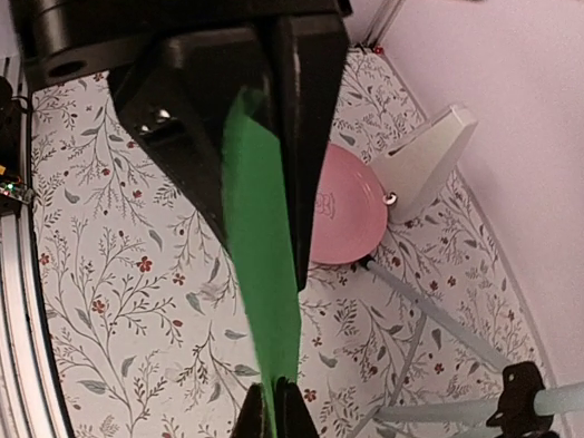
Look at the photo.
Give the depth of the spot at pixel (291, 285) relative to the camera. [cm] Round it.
Approximately 11 cm
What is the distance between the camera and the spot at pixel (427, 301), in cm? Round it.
Approximately 53 cm
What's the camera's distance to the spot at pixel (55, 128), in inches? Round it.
Approximately 19 in
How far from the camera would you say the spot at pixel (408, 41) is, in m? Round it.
Approximately 0.74 m
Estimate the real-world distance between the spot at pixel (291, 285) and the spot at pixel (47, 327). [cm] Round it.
Approximately 40 cm
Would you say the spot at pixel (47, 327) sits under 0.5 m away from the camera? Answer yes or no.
Yes
